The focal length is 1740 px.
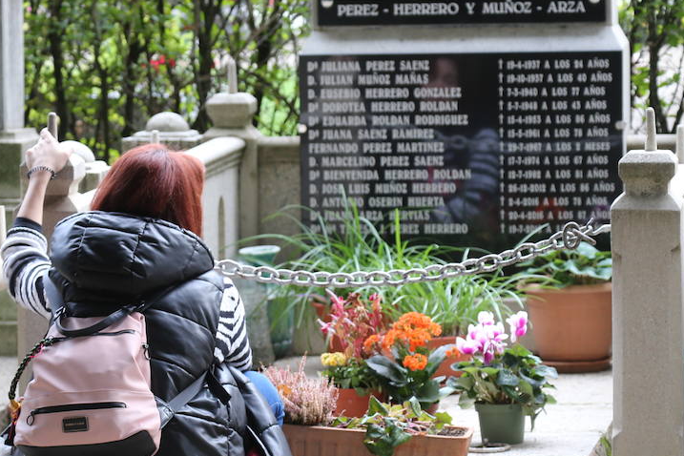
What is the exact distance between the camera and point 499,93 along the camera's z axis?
837cm

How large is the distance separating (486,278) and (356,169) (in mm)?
826

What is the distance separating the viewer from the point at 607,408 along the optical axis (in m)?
7.02

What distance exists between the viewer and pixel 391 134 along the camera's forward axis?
27.8 feet

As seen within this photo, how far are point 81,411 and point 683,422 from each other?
2020 millimetres

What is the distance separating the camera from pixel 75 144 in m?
6.68

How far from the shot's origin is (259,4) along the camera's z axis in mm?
11863

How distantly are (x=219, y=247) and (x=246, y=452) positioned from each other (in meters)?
3.00

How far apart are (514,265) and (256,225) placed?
4.57ft

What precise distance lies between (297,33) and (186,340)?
256 inches

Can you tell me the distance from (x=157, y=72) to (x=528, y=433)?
571 cm

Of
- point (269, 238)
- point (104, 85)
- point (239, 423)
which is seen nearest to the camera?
point (239, 423)

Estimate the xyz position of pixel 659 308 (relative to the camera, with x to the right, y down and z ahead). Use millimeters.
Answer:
(1039, 264, 5709)

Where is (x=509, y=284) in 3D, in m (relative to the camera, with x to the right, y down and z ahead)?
(0.79, 0.27, 8.18)

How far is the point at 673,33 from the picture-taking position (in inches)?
422

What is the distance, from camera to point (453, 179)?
8.45 m

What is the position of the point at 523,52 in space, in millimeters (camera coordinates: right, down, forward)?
(863, -833, 8339)

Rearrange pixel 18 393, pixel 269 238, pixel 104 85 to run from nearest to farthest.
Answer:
pixel 18 393 → pixel 269 238 → pixel 104 85

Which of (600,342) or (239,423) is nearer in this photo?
(239,423)

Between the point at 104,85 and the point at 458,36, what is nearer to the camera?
the point at 458,36

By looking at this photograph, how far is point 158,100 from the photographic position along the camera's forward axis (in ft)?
38.0

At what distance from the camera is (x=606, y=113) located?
8.28 metres
